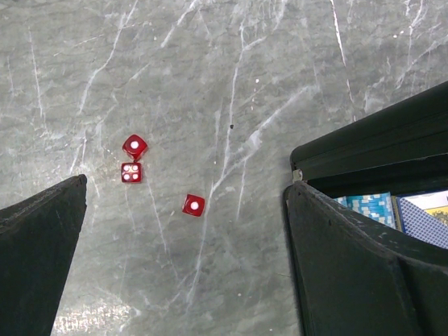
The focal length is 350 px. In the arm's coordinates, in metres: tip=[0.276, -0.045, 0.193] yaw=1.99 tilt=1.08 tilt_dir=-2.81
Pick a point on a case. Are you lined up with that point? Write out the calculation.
Case: pixel (424, 123)
Spot straight below the gripper: (164, 199)
Gap right in the image ≈ 0.103 m
Gap up in the image ≈ 0.028 m
Image right, in the arm's axes = (cos(yaw), sin(yaw)) = (cos(1.99), sin(1.99)) = (-0.407, 0.913)
Image up, in the arm's axes = (-sin(yaw), cos(yaw)) = (-0.913, -0.407)
Move = gap right × image right + gap up × image up = 0.103 × (-0.407, 0.913) + 0.028 × (-0.913, -0.407) = (-0.067, 0.083) m
Goal = tip + move = (0.276, -0.045) + (-0.067, 0.083) = (0.209, 0.038) m
Length of the move = √((-0.067)² + 0.083²) = 0.107 m
Lined up (within 0.02 m)? 0.107 ≥ 0.02, so no
